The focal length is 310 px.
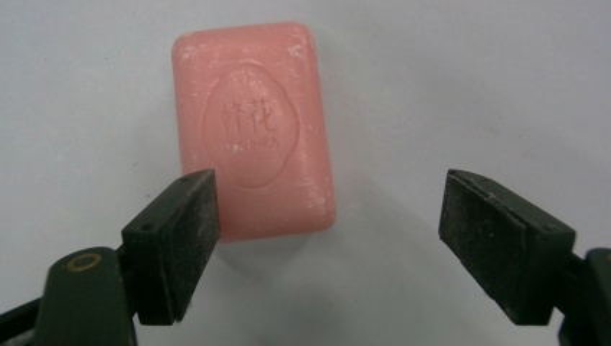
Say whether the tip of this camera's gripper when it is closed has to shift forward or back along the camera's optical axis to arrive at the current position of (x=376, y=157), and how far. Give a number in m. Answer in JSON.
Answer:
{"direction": "forward", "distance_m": 0.020}

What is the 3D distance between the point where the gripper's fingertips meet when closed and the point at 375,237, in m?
0.033

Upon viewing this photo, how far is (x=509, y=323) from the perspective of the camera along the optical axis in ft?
0.424

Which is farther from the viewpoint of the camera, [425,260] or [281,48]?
[425,260]

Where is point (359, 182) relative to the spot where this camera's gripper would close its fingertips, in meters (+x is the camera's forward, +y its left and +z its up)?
(0.020, -0.014, 0.005)

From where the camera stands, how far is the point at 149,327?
124 mm

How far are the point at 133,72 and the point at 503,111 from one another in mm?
161

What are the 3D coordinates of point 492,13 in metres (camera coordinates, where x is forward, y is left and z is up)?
(0.139, -0.084, 0.072)

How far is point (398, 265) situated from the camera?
130 mm

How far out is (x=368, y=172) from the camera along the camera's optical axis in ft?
0.434

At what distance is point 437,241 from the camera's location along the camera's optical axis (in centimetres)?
13.1

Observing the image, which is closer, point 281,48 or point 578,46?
point 281,48

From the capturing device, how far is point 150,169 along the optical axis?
0.131 m

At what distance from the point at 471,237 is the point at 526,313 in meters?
0.021

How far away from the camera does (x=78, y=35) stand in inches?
5.30

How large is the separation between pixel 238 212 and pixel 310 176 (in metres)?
0.026

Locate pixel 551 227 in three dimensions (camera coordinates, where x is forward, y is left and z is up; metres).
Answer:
(0.064, -0.051, -0.011)

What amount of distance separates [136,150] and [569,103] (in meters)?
0.189

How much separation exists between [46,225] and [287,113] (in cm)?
11.2

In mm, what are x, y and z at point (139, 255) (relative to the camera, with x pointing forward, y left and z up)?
(64, 34, -17)

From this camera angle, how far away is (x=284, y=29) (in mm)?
104

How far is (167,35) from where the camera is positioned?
0.444 feet

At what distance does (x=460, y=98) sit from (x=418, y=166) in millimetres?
35

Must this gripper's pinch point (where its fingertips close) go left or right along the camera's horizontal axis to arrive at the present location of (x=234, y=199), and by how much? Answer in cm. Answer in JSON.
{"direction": "left", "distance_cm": 3.2}
